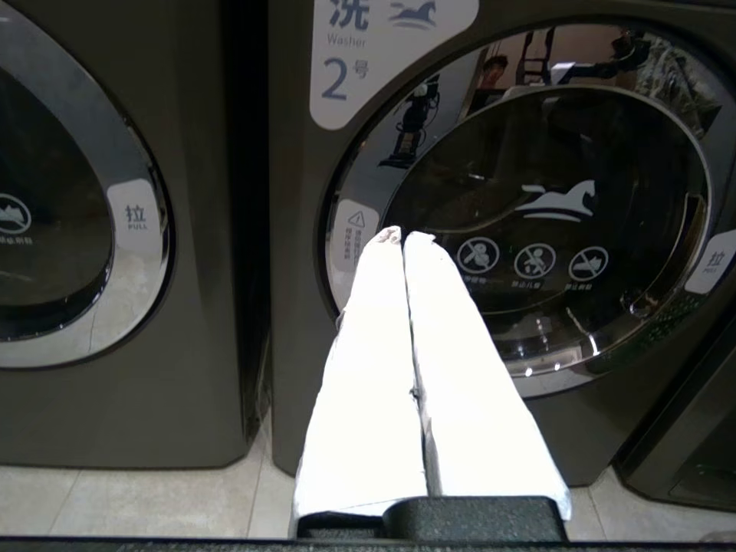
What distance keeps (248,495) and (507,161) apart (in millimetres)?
770

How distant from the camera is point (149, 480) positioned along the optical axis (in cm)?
93.7

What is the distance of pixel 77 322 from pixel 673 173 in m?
0.798

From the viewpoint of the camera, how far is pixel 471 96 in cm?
52.4

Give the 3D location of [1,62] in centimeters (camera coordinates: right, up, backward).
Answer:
(-36.8, 21.5, -49.5)

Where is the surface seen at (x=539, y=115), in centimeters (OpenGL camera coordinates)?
(18.5, 17.3, -54.5)

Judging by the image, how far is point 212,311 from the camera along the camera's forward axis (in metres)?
0.718

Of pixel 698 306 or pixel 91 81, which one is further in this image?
pixel 698 306

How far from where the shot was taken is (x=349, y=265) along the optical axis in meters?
0.638

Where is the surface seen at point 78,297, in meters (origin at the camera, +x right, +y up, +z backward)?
(-0.400, -0.030, -0.681)

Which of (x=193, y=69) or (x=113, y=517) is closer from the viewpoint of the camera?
(x=193, y=69)

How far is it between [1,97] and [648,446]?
45.14 inches

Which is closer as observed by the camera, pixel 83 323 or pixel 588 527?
pixel 83 323

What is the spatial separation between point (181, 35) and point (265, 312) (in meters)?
0.488

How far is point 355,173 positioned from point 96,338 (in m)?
0.455

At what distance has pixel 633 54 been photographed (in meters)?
0.504

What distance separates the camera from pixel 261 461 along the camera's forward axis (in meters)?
1.006

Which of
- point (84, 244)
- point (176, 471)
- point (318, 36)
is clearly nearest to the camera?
point (318, 36)

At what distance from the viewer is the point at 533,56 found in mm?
500

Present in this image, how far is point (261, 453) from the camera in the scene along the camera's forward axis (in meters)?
1.022

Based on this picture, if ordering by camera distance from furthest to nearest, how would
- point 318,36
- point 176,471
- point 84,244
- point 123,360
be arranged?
point 176,471, point 123,360, point 84,244, point 318,36

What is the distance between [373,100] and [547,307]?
0.389 metres

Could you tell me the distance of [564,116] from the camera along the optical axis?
547 mm
